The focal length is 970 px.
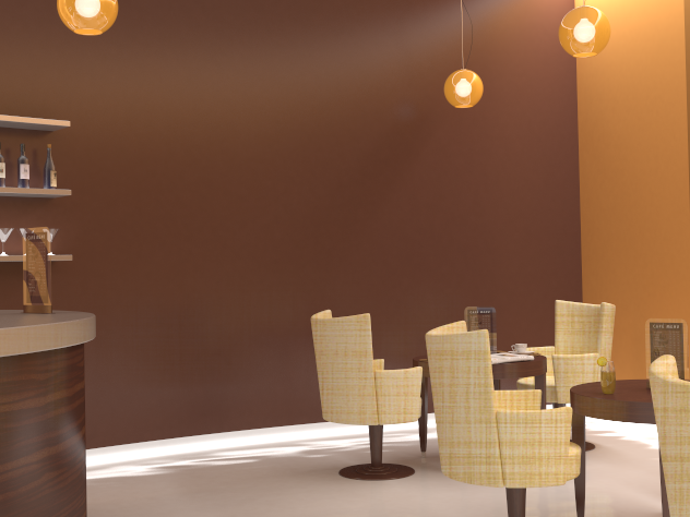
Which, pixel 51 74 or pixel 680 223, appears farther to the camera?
pixel 680 223

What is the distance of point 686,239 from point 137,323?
12.9ft

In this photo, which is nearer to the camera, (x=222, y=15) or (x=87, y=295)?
(x=87, y=295)

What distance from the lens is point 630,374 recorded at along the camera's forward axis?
7.58 m

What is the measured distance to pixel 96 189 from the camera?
6.63 m

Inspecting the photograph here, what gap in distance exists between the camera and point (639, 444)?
268 inches

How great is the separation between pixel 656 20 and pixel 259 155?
10.2ft

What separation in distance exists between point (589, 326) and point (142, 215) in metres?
3.30

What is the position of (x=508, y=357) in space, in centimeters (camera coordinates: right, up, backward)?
(101, -61, -601)

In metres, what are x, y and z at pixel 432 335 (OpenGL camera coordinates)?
(0.39, -0.34, -4.27)

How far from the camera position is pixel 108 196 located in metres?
6.68

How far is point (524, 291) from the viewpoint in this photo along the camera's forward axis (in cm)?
811

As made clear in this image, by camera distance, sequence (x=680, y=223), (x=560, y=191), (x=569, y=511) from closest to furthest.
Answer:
(x=569, y=511) < (x=680, y=223) < (x=560, y=191)

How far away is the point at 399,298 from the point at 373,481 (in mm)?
2189

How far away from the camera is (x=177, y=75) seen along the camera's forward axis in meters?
6.99

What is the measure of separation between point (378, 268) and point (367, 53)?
1713 millimetres

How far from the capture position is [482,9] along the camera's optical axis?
8.03 meters

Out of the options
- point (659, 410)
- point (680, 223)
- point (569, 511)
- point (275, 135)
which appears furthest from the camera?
point (275, 135)

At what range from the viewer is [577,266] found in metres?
8.25

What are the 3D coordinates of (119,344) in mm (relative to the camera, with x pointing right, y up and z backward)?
(-1558, -592, -6710)

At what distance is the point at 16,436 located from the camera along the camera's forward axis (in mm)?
3537

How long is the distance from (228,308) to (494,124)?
272 centimetres

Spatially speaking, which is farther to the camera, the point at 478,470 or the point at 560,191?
the point at 560,191
